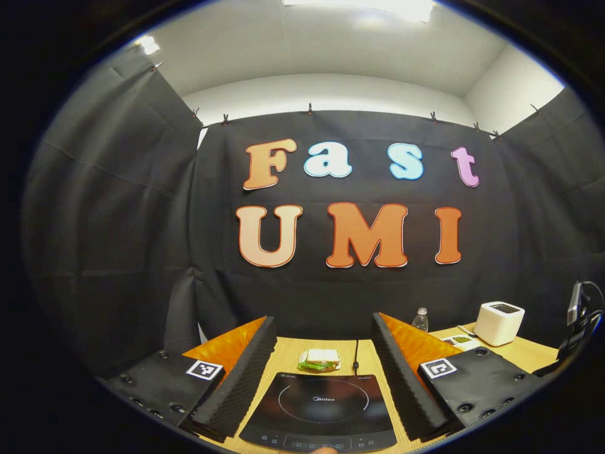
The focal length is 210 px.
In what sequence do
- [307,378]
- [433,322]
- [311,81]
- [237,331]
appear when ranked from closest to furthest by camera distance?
1. [237,331]
2. [307,378]
3. [433,322]
4. [311,81]

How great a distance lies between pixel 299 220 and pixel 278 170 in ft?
0.989

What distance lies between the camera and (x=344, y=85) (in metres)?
1.258

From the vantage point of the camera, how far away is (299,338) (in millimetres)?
823

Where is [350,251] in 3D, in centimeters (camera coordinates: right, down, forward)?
(20.2, 11.7, 82.4)

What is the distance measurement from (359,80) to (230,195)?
153.9 centimetres

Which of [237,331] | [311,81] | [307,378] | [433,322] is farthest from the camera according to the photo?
[311,81]

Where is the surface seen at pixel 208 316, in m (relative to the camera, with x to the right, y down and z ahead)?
(-0.486, 0.508, 0.852)

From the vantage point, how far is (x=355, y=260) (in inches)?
32.13

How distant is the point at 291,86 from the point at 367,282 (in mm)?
1760

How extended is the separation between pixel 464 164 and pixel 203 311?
1.624m

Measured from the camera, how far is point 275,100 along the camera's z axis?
1315 millimetres

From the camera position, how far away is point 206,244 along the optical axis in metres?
0.919

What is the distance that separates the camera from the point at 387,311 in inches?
29.80

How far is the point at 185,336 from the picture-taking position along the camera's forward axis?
0.689m

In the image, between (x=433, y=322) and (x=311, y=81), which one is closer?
(x=433, y=322)

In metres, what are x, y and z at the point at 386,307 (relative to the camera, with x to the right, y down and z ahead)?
(0.358, 0.401, 0.761)

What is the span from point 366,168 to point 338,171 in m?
0.132

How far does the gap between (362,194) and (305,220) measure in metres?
0.278

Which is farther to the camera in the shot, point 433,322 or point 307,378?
point 433,322

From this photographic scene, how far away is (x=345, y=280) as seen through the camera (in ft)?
2.665

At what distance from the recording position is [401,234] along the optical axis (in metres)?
0.790

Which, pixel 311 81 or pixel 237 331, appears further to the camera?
pixel 311 81
